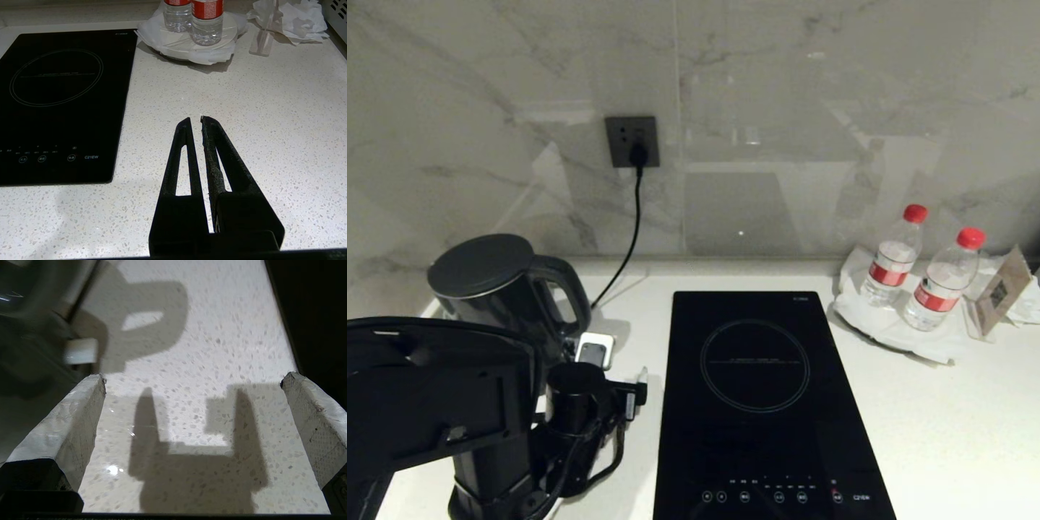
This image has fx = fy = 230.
Seen from the camera, the counter located at (x=293, y=144) lies at a depth of 368mm.
The z-distance from the camera to the spot at pixel (x=293, y=102) is 425mm.
In this photo, of the spot at pixel (x=254, y=67) and the spot at pixel (x=131, y=16), the one closer to the camera is the spot at pixel (x=254, y=67).
In this photo, of the spot at pixel (x=94, y=28) and the spot at pixel (x=251, y=84), the one closer to the camera is the spot at pixel (x=251, y=84).
The depth of the spot at pixel (x=256, y=38) is 554mm.
The spot at pixel (x=199, y=19) lies at roughly 459mm from the camera.
The vector from the counter located at (x=293, y=144) to the spot at pixel (x=256, y=38) has a length of 309mm.
